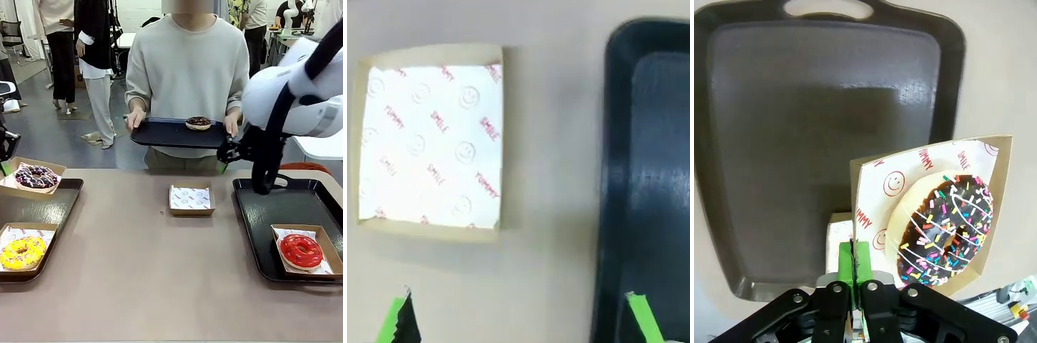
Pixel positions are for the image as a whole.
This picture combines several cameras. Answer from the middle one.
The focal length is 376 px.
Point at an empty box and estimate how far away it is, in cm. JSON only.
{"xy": [431, 142], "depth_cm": 29.7}
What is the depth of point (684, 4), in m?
0.233
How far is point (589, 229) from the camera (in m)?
0.275
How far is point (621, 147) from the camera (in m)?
0.249
